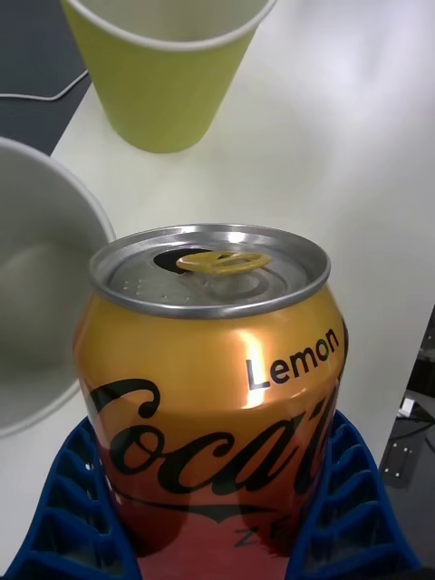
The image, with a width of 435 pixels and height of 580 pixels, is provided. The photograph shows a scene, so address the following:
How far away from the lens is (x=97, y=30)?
272mm

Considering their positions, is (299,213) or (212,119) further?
(299,213)

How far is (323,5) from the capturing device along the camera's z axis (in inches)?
23.15

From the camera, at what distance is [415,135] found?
1.955ft

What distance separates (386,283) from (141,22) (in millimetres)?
506

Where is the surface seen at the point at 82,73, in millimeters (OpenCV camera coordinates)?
(-486, -790, 1278)

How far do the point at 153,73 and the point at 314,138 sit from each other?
1.080 feet

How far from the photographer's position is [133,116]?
403mm

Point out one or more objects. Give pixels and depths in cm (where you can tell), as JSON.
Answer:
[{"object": "can", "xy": [214, 381]}, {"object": "gray bin", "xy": [42, 291], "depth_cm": 45.5}, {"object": "green bin", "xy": [163, 81], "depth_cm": 32.1}]

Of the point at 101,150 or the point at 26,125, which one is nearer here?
the point at 101,150

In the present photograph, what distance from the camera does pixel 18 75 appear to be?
1231mm

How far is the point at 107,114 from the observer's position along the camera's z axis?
46.6 centimetres

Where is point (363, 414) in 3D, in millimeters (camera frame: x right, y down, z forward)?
(220, 183, 529)

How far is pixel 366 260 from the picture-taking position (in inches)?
21.84

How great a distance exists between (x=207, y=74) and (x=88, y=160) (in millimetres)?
232

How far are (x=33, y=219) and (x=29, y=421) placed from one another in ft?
0.716

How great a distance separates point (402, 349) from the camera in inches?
21.79

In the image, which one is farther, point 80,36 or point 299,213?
point 299,213
